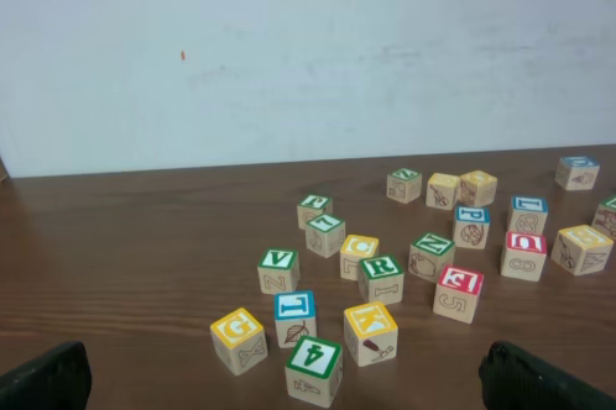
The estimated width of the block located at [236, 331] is 4.0 cm.
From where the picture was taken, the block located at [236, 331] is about 28.8 cm away.
